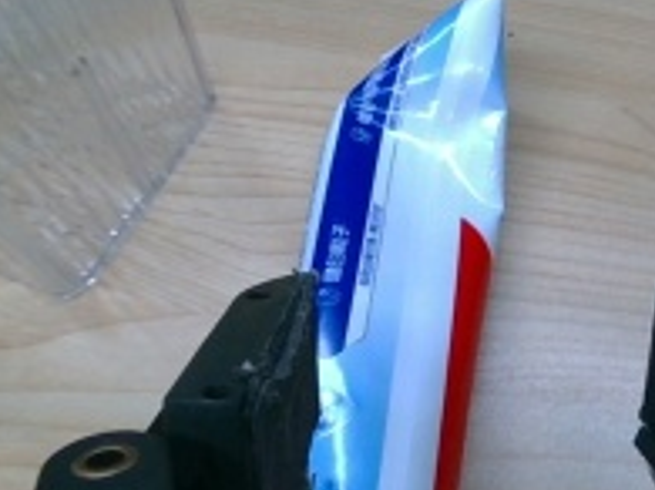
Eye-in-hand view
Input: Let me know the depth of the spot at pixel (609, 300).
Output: 18.0 cm
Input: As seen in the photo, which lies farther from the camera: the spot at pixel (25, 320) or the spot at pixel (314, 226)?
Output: the spot at pixel (25, 320)
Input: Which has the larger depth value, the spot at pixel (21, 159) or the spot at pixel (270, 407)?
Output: the spot at pixel (21, 159)
